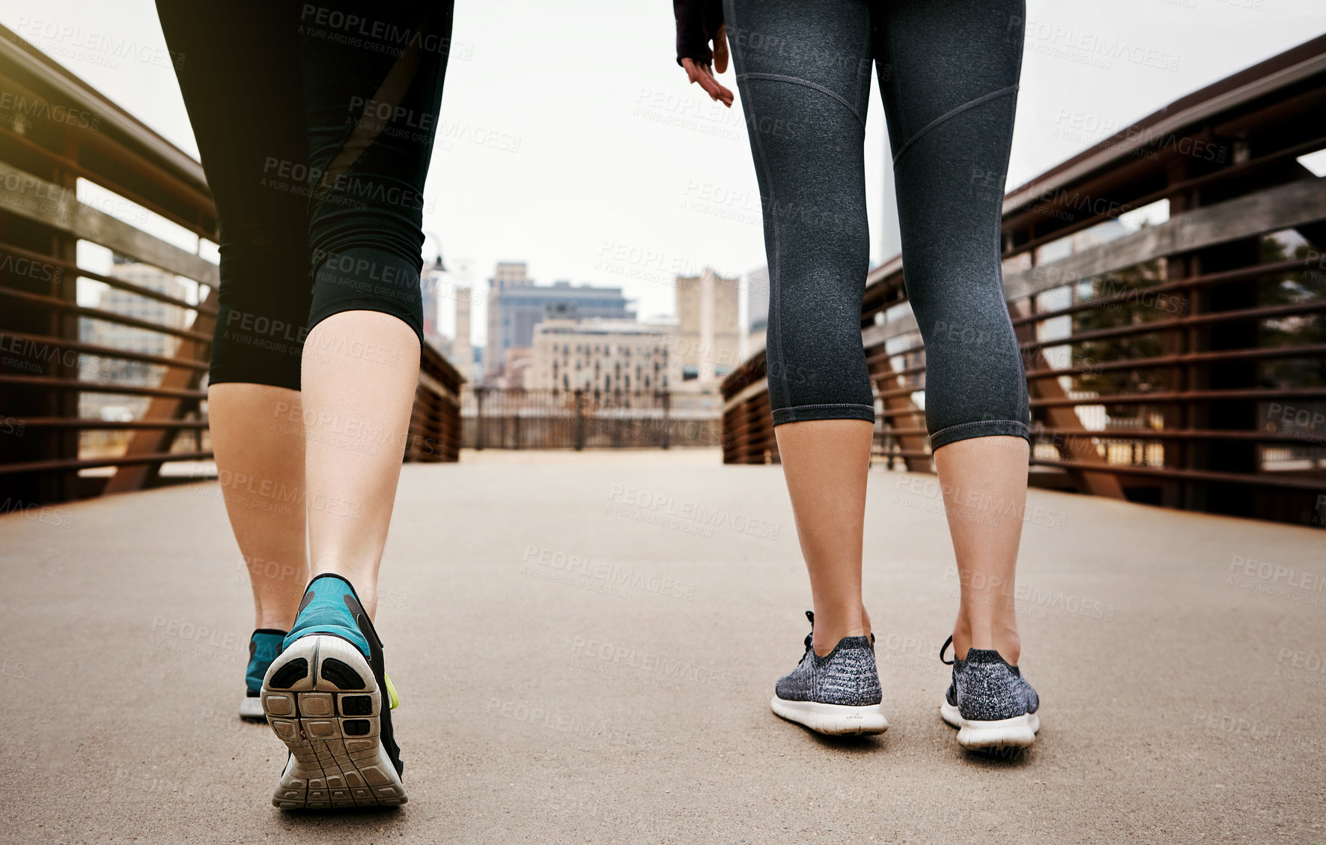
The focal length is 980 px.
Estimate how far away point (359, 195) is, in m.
1.134
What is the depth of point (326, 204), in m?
1.142
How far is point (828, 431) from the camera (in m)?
1.218
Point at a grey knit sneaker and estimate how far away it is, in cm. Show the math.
Location: (833, 688)
Opposite edges: (773, 694), (878, 686)
Apparent size = √((878 − 773)² + (694 − 686)²) = 105 px
True size ≈ 12.6 cm
Distance from the camera = focal length × true size ÷ apparent size = 980 × 12.6 ÷ 105 = 117.6 cm
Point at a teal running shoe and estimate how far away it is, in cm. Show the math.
Location: (335, 707)
Opposite edges: (321, 574), (342, 805)
Apparent size = √((342 − 321)² + (805 − 574)²) = 232 px
True size ≈ 20.9 cm
Distance from the camera = focal length × true size ÷ apparent size = 980 × 20.9 ÷ 232 = 88.3 cm
